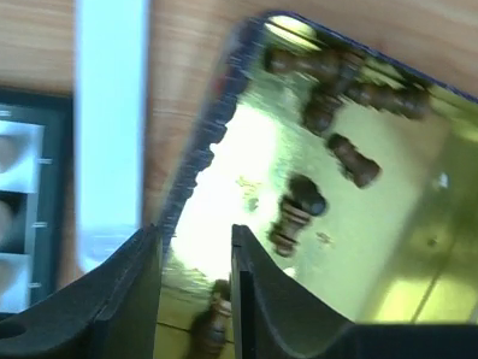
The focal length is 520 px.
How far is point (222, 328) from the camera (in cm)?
27.8
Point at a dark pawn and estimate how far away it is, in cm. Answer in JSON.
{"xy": [360, 168], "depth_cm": 26.7}
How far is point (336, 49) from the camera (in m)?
0.23
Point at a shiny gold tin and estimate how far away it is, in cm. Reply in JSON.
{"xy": [409, 253], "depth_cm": 30.0}
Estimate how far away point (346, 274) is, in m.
0.30
